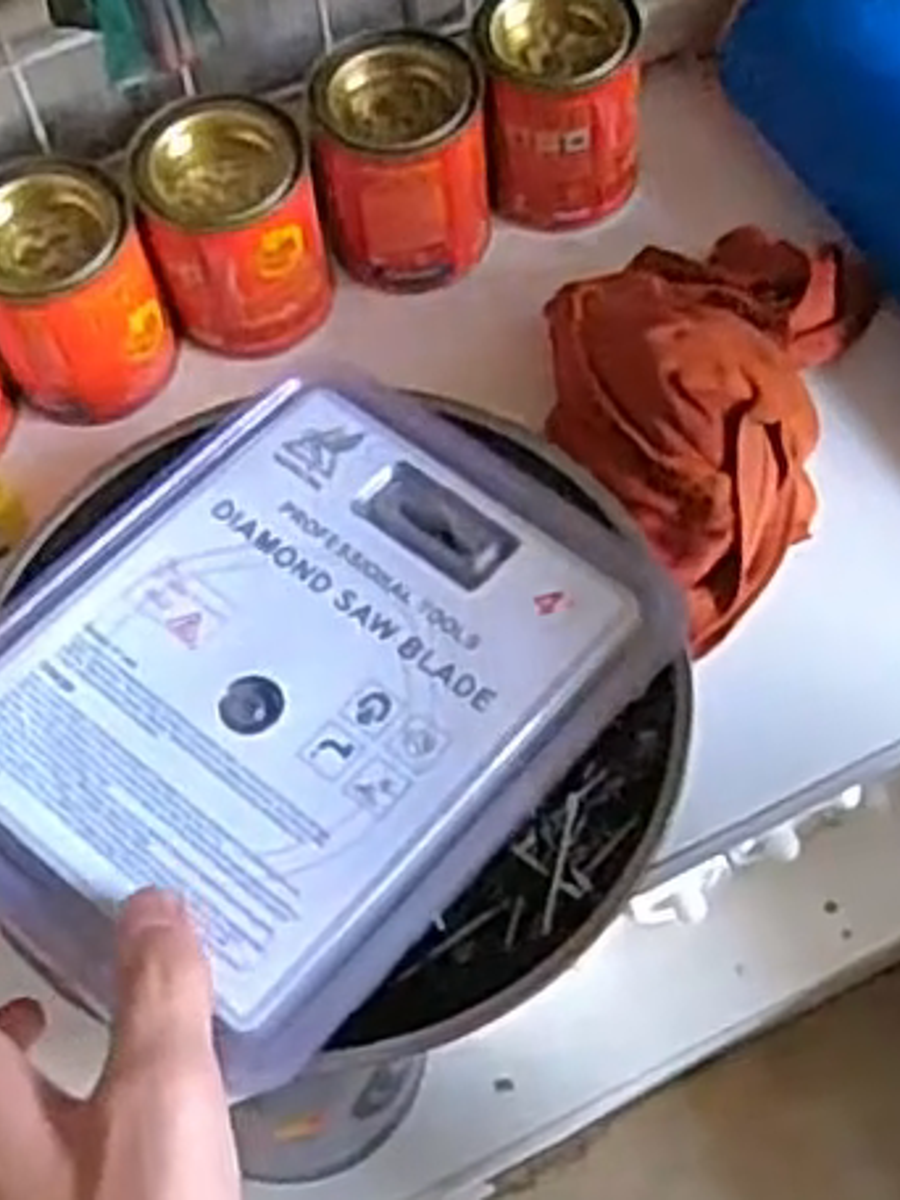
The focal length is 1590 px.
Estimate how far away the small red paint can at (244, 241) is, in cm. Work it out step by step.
Edge pixels: (200, 96), (266, 356)
True size ≈ 8.7 cm
Size in pixels = √((266 - 200)² + (356 - 96)²) = 268 px
Depth = focal length × true size / size in pixels = 1590 × 8.7 / 268 = 51.6 cm
